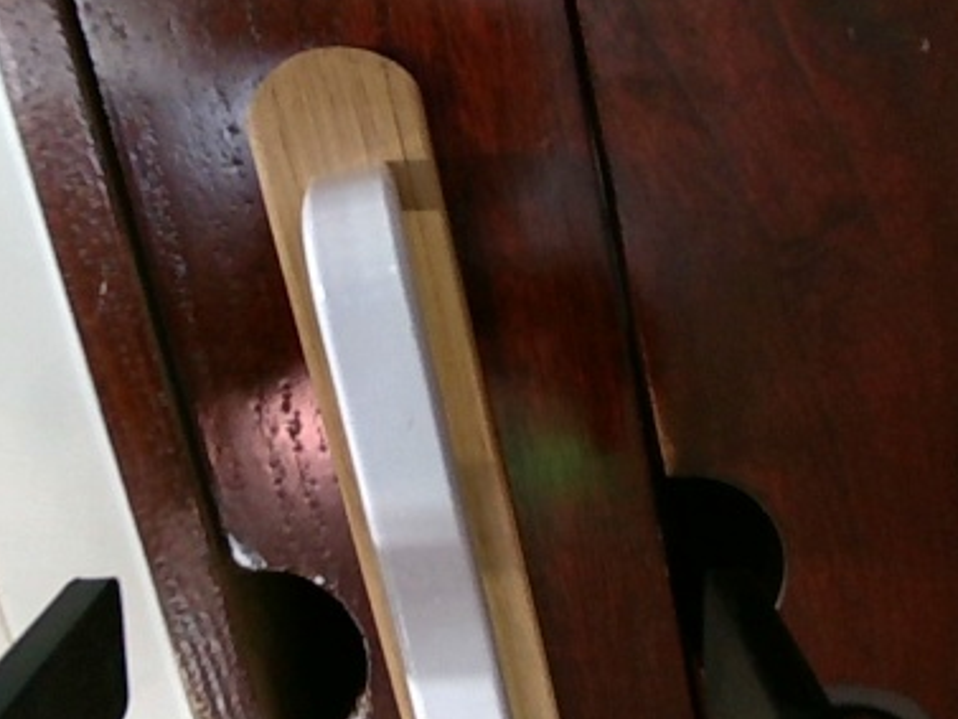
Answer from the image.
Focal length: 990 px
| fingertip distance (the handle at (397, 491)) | 20 mm |
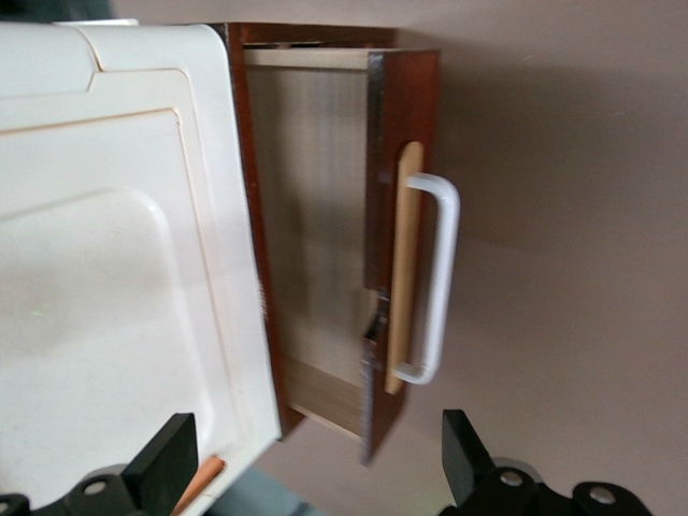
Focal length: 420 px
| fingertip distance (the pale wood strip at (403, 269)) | 154 mm |
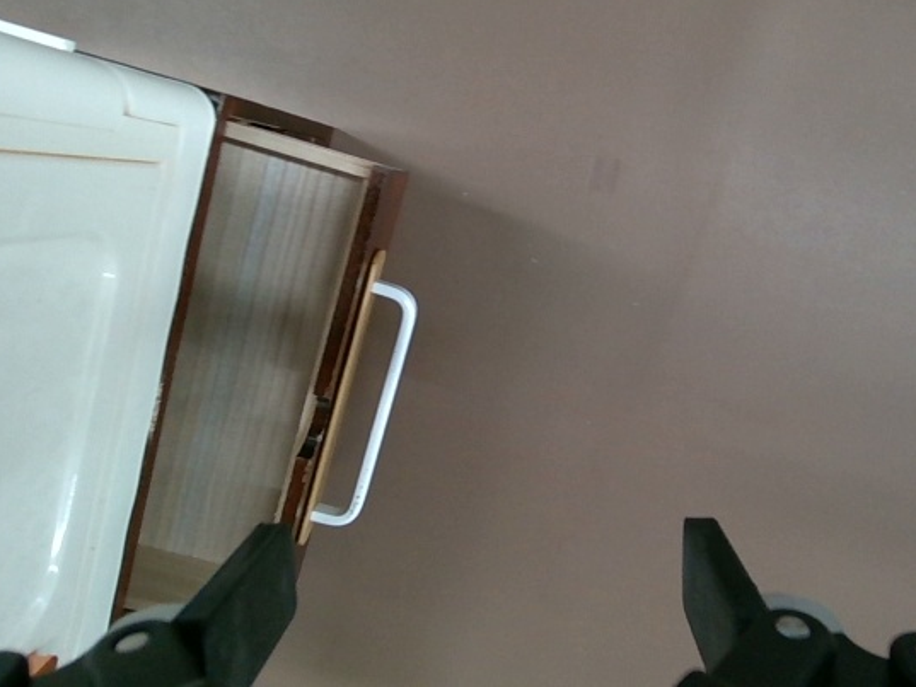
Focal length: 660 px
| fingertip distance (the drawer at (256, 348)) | 319 mm |
